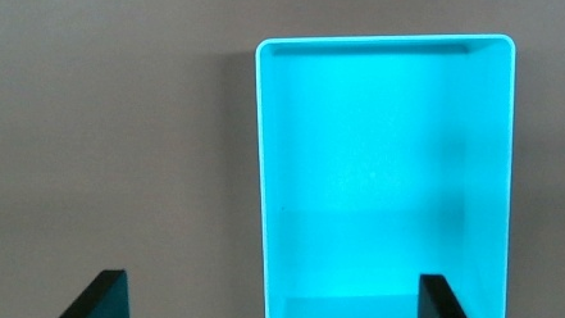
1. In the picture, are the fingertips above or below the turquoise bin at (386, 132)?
below
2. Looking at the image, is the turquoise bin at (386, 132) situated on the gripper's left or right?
right
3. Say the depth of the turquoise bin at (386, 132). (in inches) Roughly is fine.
22
